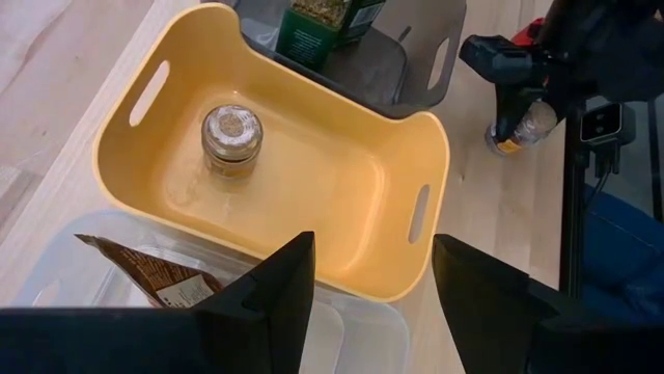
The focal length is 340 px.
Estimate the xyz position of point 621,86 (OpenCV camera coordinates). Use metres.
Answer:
(0.217, -0.078, 0.251)

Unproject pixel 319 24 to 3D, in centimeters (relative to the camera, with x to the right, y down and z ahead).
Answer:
(-1.2, -12.0, 24.2)

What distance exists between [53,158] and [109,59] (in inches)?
3.42

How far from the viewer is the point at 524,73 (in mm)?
265

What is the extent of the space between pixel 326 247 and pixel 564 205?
307 mm

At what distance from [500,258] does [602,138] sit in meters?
0.202

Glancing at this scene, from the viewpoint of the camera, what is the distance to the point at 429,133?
0.840 feet

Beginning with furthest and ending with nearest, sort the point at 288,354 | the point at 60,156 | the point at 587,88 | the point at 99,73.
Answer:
the point at 587,88 > the point at 99,73 > the point at 60,156 > the point at 288,354

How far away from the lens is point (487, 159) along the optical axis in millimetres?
368

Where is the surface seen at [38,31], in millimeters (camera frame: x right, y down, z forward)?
(-221, -118, 248)

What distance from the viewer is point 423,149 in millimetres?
263

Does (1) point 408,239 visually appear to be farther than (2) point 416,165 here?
No

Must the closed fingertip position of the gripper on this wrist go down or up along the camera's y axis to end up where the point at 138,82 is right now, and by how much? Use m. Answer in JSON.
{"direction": "up", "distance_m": 0.080}

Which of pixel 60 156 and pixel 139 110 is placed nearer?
pixel 139 110

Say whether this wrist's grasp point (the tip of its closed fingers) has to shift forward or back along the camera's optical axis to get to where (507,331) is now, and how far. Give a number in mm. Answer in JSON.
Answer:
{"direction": "back", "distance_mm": 45}

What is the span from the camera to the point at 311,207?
283 mm

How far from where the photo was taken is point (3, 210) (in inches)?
8.56

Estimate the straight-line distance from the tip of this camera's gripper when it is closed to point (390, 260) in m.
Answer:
0.152

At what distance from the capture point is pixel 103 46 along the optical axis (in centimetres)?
26.1

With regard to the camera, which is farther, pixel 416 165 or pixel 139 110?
pixel 416 165

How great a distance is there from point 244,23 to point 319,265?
228mm

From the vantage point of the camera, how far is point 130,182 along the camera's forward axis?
204 millimetres

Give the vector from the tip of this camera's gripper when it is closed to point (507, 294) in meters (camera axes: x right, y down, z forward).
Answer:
(0.024, 0.001, -0.044)

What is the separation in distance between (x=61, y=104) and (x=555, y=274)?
482mm

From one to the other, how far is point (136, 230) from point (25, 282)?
6.8 cm

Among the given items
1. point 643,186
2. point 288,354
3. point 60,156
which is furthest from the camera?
point 643,186

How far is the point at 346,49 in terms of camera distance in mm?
338
